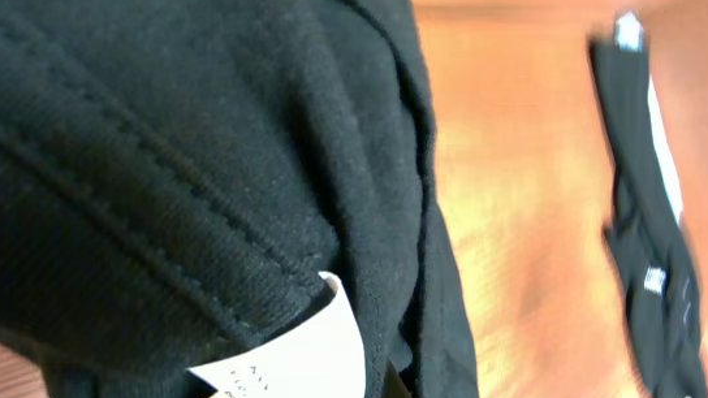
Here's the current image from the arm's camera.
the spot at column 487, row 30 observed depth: 56.8 cm
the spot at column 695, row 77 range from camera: 80.0 cm
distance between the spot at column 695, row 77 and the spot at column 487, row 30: 50.4 cm
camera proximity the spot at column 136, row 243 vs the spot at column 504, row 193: the spot at column 136, row 243
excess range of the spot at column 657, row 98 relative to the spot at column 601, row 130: 13.2 cm
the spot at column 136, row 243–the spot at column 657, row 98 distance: 102.6 cm
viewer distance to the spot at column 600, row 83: 72.2 cm
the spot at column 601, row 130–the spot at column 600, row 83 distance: 7.9 cm
